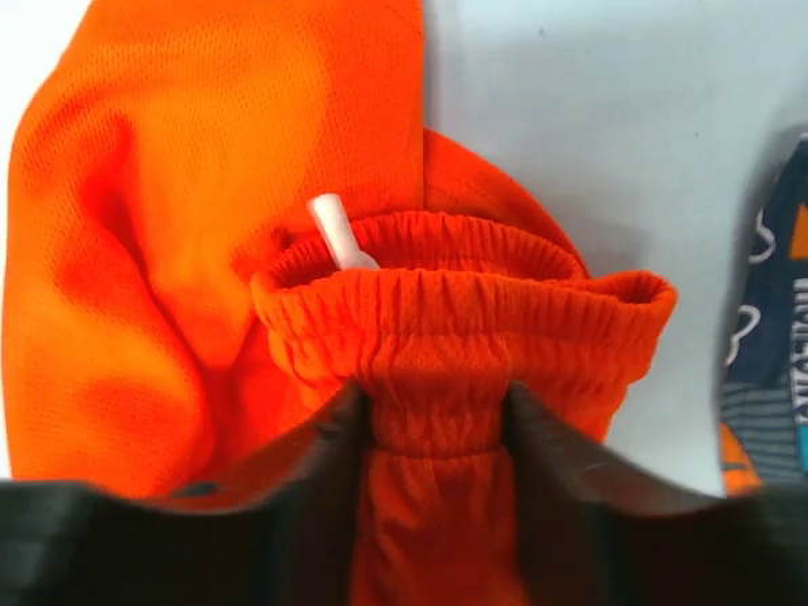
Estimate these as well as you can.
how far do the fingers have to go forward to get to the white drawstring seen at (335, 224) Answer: approximately 2.9 cm
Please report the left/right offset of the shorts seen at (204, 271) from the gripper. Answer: left 6.5 cm
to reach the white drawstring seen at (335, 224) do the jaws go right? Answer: no
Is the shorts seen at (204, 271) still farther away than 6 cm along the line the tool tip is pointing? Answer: no
